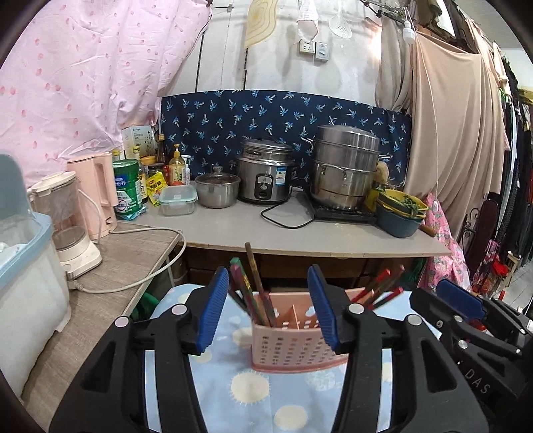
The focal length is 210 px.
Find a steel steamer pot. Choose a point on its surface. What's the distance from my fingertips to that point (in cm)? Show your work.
Where the fingertips would meet: at (266, 269), depth ≈ 13.1 cm
Steel steamer pot: at (265, 164), depth ≈ 79.4 cm
Ahead = object depth - fingertip depth = 79.4 - 13.1 = 66.3 cm
Right of the fingertips ≈ -0.6 cm
Down from the fingertips ≈ -23.7 cm
Distance = √(ahead² + right² + down²) = √(66.3² + (-0.6)² + (-23.7)²) = 70.4 cm
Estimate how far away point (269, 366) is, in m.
0.270
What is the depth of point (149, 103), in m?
0.800
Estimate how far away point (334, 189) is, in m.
0.753
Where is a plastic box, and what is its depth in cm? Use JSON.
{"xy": [176, 199], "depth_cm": 68.7}
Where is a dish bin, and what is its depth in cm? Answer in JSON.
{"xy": [295, 346], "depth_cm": 23.9}
